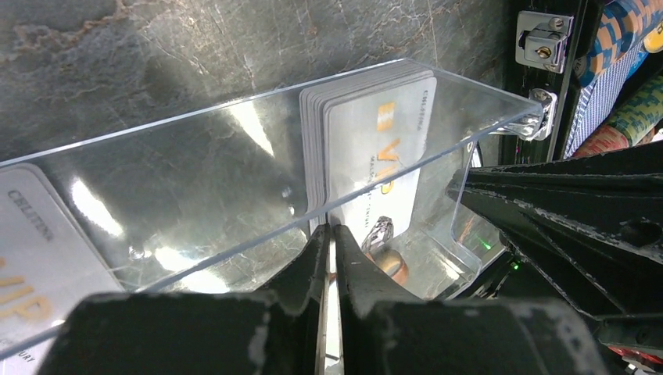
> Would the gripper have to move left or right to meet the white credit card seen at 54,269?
left
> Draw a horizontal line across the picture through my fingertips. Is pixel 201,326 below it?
yes
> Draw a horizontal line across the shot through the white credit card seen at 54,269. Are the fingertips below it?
no
